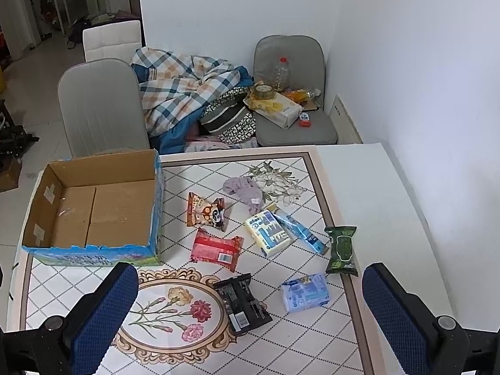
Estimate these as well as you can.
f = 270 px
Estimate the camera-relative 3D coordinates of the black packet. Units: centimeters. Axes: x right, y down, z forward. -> -1.2, 23.2, 49.9
